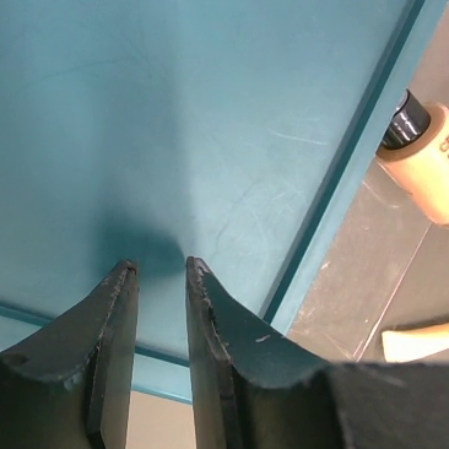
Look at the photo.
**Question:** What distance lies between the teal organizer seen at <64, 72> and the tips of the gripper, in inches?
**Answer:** About 2.6 in

